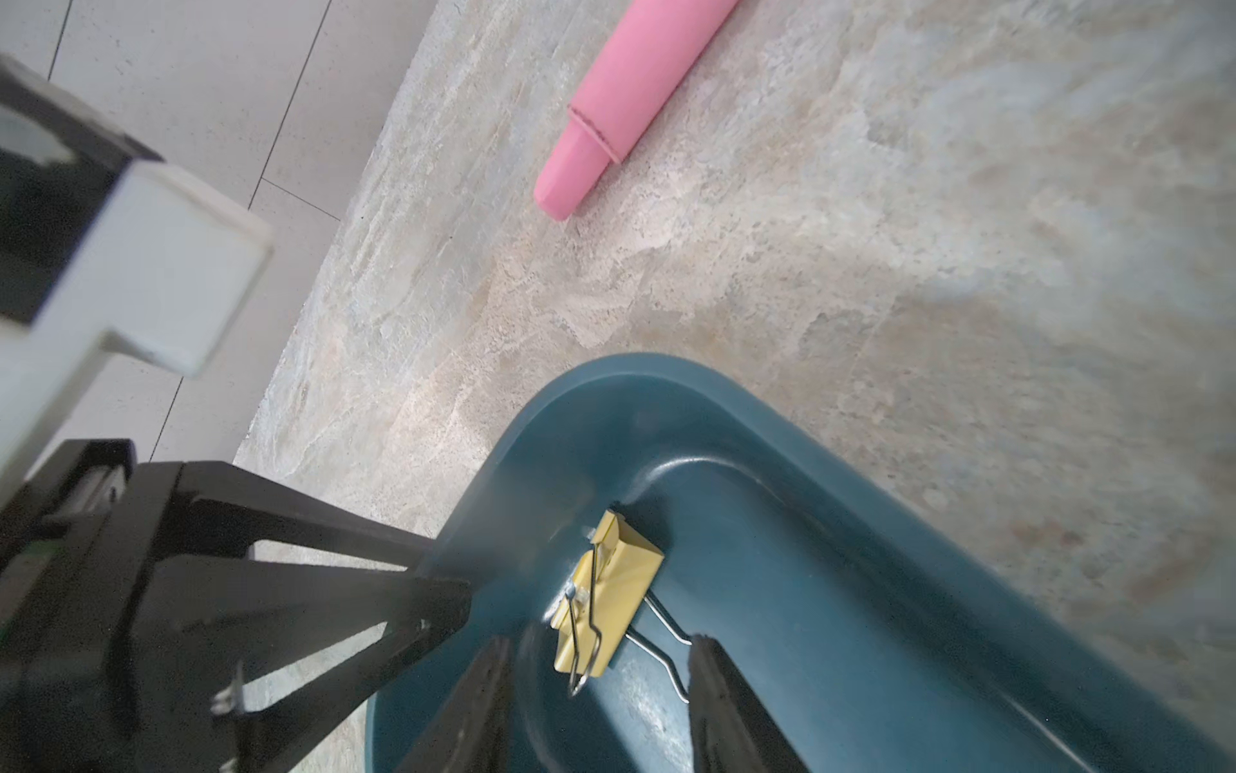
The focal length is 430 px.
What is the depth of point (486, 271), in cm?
25.9
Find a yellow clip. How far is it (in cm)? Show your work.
Pixel: (628, 556)
Opposite edges: (562, 672), (636, 531)
Span in pixels = √((636 − 562)² + (672 − 531)²) = 159 px
Physical span ≈ 5.4 cm
Distance = focal length × physical span / span in pixels = 430 × 5.4 / 159 = 14.6 cm
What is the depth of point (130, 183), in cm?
7.1
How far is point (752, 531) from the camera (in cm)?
14.3
